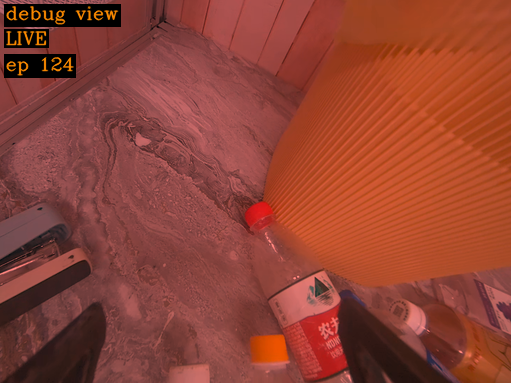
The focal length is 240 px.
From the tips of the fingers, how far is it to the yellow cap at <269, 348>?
13.1 cm

